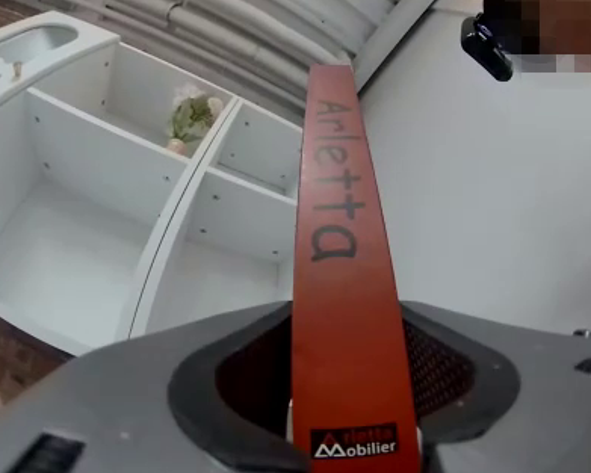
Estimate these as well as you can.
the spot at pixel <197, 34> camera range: 88 cm.
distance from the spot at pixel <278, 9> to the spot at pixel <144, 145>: 138 cm.
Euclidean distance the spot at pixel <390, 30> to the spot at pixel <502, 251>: 131 cm.
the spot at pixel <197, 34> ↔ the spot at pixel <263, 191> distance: 112 cm.
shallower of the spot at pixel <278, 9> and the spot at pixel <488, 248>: The spot at pixel <488, 248>.
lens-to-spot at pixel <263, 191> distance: 44 cm.
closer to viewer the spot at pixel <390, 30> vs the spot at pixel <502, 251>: The spot at pixel <502, 251>.
